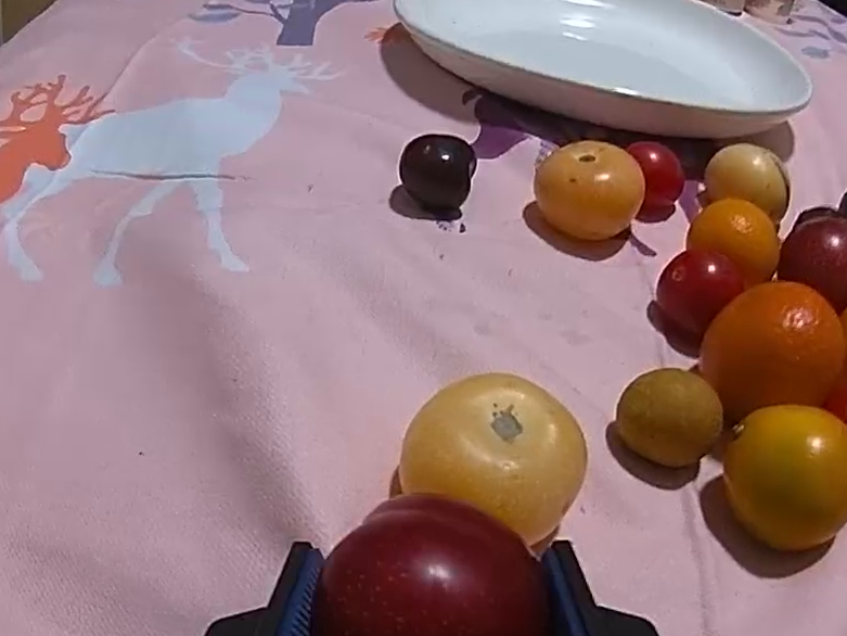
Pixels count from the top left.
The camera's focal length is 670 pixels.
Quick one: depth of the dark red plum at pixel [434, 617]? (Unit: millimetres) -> ~98 mm.
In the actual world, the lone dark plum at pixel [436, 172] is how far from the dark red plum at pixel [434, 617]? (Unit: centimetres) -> ~18.3 cm.
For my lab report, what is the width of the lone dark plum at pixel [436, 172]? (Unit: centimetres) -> ~2.9 cm.
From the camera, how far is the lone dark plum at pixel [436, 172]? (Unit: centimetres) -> ~23.9 cm.
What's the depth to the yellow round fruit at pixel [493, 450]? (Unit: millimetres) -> ~139 mm.
